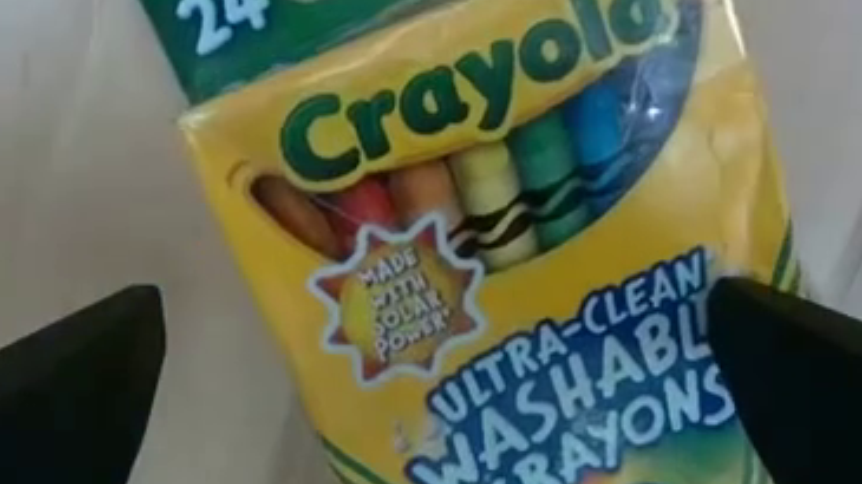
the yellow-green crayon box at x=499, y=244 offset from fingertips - 0.6 centimetres right; 1.7 centimetres up; 1.2 centimetres back
